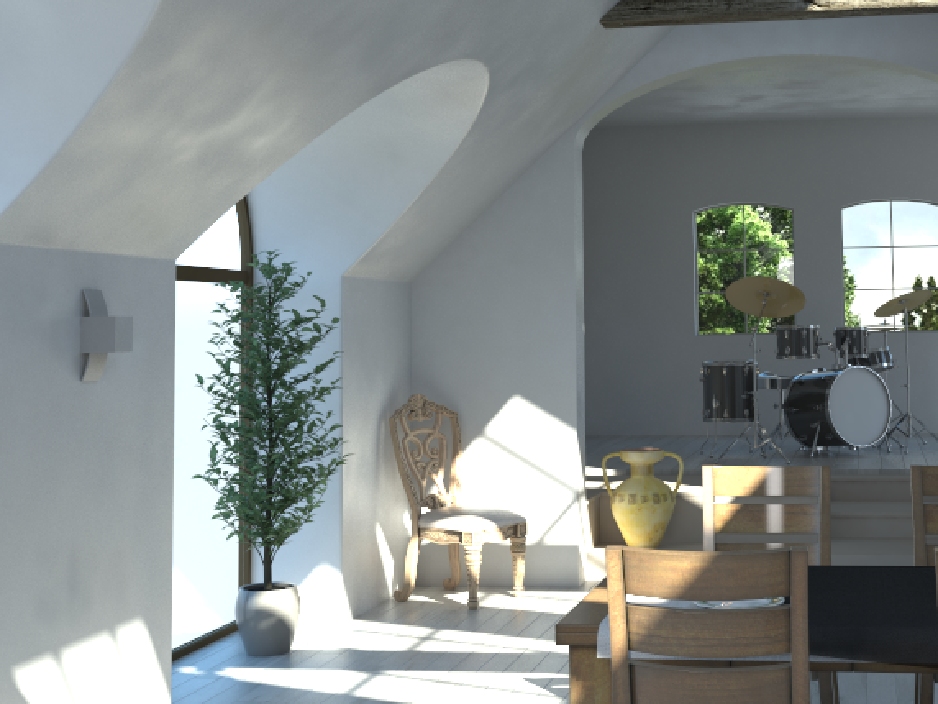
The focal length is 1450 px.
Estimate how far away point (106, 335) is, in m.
5.12
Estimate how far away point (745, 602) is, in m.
3.98
